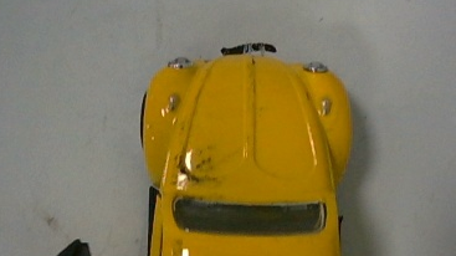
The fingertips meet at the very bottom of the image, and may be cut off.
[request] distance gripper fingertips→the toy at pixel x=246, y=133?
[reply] Around 2.3 centimeters, I'd say.
